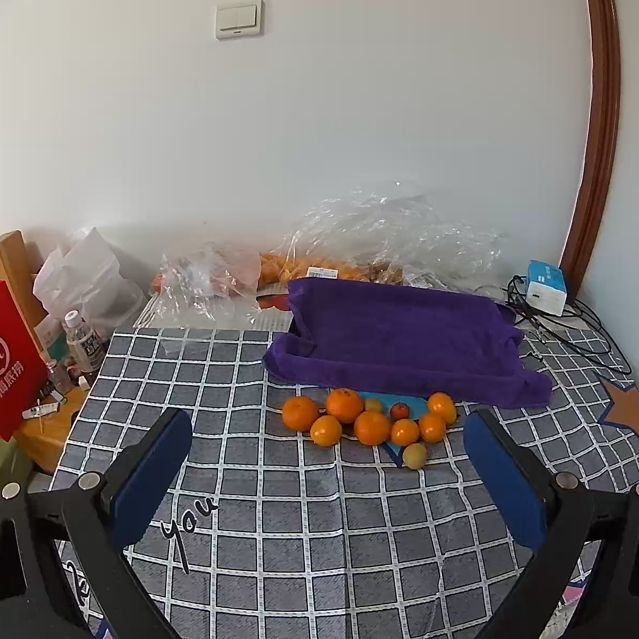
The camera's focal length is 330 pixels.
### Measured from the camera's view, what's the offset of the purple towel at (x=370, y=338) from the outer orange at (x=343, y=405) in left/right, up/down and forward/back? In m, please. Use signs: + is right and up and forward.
(+0.046, +0.064, +0.137)

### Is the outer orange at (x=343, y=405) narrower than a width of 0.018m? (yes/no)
no

